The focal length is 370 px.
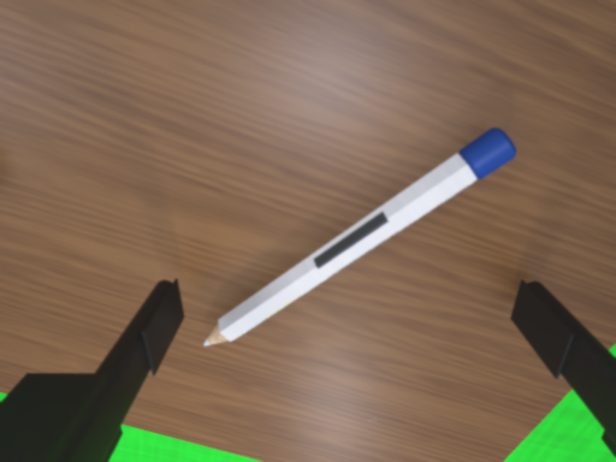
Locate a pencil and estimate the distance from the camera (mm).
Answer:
(371, 231), 101 mm

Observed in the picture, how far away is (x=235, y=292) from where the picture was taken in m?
0.123

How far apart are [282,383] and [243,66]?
0.360 ft

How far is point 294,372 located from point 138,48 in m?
0.114

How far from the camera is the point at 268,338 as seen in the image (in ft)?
0.429

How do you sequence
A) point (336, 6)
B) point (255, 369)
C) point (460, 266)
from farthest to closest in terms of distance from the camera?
point (255, 369) > point (460, 266) > point (336, 6)

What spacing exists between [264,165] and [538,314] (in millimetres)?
86

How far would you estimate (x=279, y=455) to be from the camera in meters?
0.159

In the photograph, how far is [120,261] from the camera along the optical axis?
120 millimetres

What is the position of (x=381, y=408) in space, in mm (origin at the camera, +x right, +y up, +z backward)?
(29, -69, -143)

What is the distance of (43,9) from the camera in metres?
0.089

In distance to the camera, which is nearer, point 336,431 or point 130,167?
point 130,167

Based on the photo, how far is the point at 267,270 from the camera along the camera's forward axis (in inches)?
4.66

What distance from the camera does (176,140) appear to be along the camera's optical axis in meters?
0.102

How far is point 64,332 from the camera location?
5.29 inches

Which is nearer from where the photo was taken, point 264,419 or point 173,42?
point 173,42

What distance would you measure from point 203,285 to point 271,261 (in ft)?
0.082

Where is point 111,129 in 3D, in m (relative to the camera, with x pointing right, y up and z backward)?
(-0.054, 0.028, -0.101)
